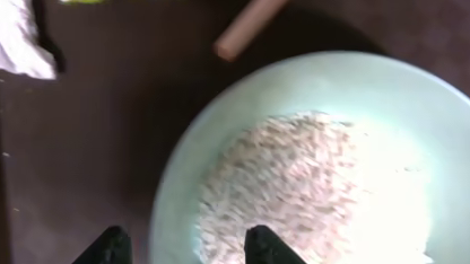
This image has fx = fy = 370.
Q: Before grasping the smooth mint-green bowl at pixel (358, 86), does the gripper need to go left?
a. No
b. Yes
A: a.
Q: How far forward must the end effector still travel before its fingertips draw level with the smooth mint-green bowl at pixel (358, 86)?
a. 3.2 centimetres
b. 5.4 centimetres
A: b.
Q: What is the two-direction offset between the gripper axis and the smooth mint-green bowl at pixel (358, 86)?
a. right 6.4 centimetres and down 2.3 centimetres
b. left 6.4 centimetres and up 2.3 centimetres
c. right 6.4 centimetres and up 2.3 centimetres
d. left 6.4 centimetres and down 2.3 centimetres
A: c.
